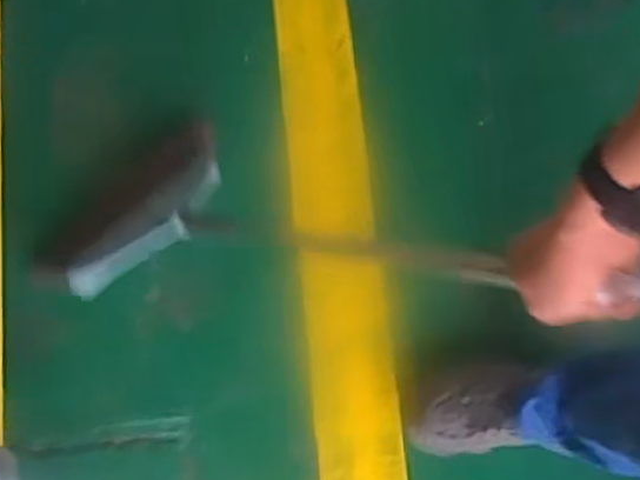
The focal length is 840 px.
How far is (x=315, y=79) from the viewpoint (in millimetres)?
1346

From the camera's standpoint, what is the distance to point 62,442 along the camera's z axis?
116.5 centimetres

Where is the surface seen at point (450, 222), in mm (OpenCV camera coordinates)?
(211, -30, 1393)

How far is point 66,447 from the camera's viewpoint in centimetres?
116.5

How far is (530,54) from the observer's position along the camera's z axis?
142.2 cm

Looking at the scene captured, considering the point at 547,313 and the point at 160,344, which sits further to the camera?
the point at 160,344

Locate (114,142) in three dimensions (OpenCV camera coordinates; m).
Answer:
(-0.333, -0.157, 1.329)

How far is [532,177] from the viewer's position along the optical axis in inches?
56.05

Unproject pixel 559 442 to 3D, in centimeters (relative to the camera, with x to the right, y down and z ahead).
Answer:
(30.4, 25.7, 113.0)

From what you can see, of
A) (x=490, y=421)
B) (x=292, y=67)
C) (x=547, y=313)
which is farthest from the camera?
(x=292, y=67)

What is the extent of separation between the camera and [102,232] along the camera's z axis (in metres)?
1.233

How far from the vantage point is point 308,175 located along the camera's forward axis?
4.251 ft

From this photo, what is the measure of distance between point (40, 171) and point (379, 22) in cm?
61.6

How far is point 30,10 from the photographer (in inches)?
53.53

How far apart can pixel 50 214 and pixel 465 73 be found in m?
0.718

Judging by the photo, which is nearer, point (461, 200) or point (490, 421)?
point (490, 421)

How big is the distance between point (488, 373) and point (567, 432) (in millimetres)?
126

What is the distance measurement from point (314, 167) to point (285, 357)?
29.1cm

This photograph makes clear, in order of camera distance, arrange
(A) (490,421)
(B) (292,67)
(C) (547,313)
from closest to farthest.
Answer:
(C) (547,313) → (A) (490,421) → (B) (292,67)

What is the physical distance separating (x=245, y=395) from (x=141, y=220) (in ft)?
0.973

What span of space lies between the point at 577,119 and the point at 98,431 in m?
0.907

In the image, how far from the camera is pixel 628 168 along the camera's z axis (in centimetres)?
51.4

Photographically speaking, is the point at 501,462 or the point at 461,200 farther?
the point at 461,200
